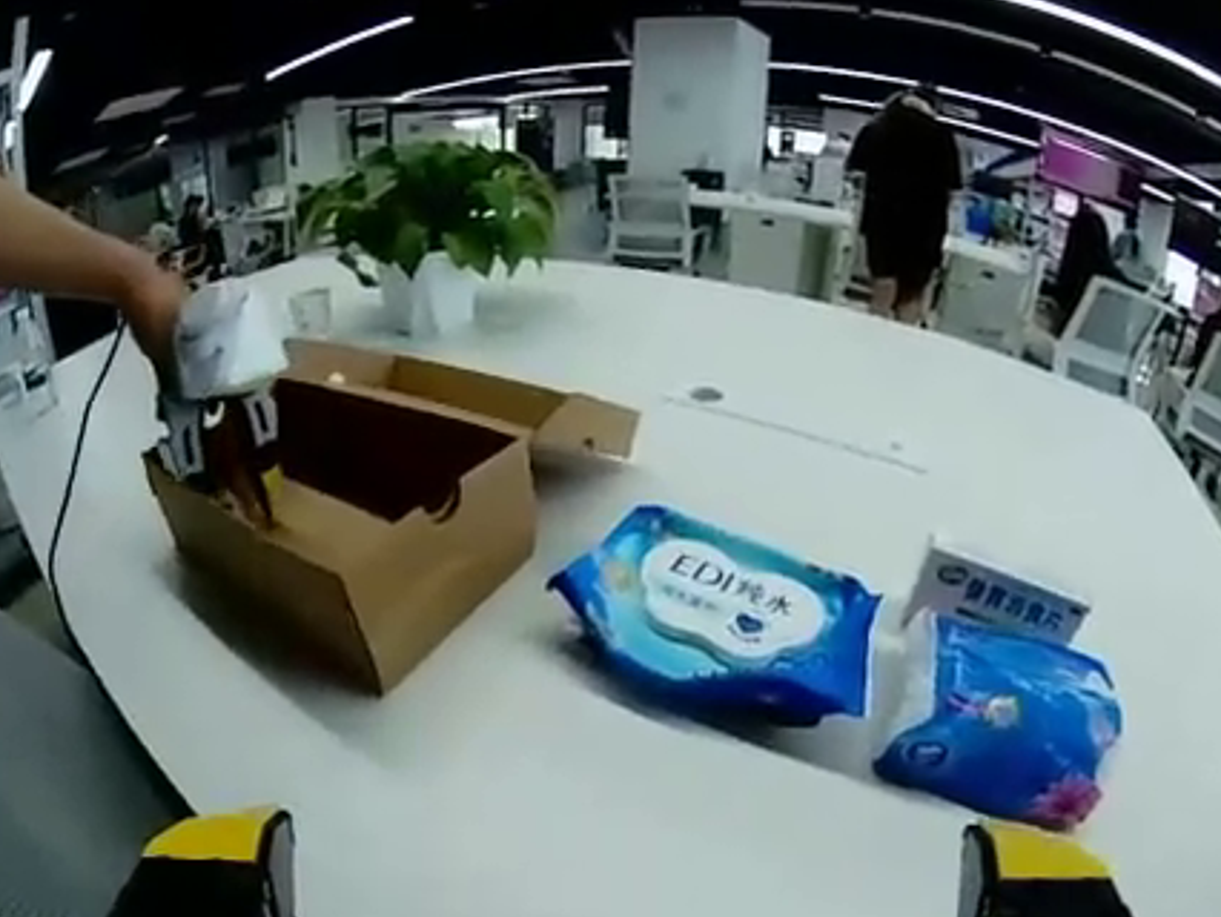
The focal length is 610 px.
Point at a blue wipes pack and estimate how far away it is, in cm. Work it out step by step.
Pixel: (692, 608)
Edges: (568, 565), (866, 677)
Apparent size = sqrt((866 - 568)^2 + (677 - 565)^2) = 318 px
Actual size ≈ 17.1 cm
Distance = focal length * actual size / apparent size = 610 * 17.1 / 318 = 32.8 cm
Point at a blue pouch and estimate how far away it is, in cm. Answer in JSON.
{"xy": [1004, 729], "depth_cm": 24.2}
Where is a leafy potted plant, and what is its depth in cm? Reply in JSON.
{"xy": [442, 213], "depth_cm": 69.8}
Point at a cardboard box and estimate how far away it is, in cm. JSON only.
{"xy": [399, 491], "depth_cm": 44.8}
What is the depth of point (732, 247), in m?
3.020
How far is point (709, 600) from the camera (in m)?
0.336
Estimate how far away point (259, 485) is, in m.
0.411
